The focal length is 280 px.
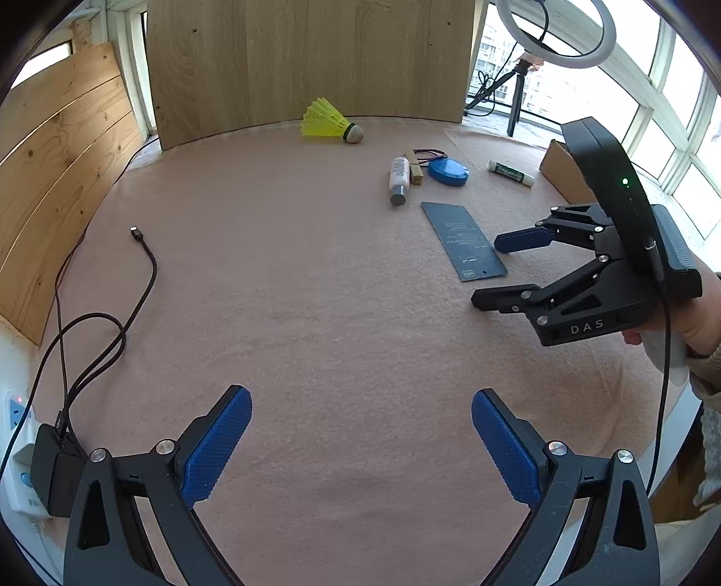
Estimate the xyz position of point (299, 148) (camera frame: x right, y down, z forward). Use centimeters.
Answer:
(-8.2, -20.5, 31.1)

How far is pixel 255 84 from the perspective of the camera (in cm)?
30.6

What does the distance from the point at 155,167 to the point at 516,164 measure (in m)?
0.569

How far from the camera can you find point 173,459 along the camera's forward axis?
57 mm

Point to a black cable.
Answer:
(155, 266)

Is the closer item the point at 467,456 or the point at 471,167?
the point at 467,456

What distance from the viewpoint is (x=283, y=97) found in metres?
0.337

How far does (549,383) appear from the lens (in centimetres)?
17.0

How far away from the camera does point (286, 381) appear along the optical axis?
0.163 m

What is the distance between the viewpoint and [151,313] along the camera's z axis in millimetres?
177

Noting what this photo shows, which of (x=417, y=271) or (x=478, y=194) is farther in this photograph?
(x=478, y=194)

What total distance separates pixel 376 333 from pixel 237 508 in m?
0.145

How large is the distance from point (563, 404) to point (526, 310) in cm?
8.7

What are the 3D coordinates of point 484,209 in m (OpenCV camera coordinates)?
(0.133, -0.107, 0.268)

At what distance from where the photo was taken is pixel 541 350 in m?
0.184

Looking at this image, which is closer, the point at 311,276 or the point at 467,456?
the point at 467,456

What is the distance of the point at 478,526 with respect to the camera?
11.9 centimetres

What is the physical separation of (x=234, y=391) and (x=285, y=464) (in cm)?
7.1
